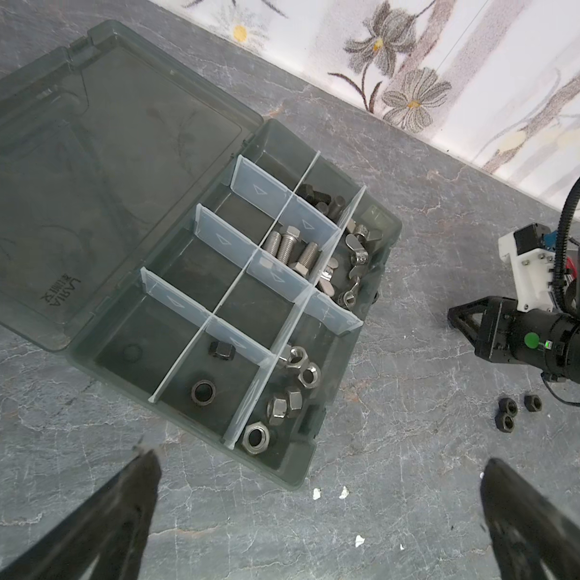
> sideways move needed to align with the box lid at (x=23, y=200)? Use a full sentence.
With respect to the gripper tips, the lateral displacement of the box lid at (x=23, y=200) is 25.4 centimeters left.
> Should the arm shift up or down, in the image from its camera, to be aimed at the box lid at (x=23, y=200)? Use a full sentence.
In the wrist camera frame, the gripper points at the box lid at (x=23, y=200) by going up.
